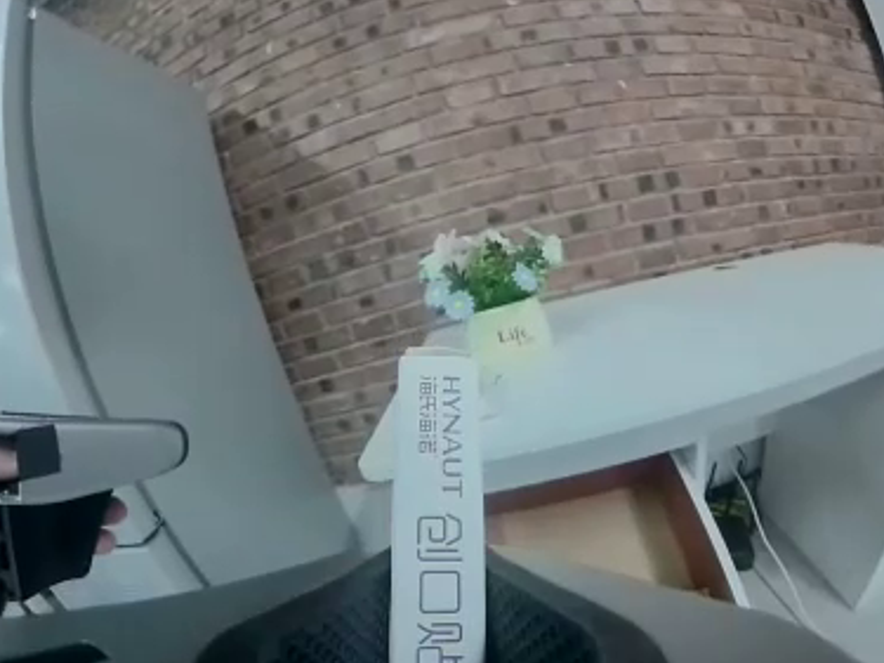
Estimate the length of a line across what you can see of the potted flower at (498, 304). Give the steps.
Real span ≈ 14.8 cm
Opposite edges: (428, 300), (540, 307)
Span in pixels = √((540 − 428)² + (307 − 300)²) = 112 px
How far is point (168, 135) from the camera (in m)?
0.501
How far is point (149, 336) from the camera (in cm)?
43.5
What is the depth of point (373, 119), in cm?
69.9
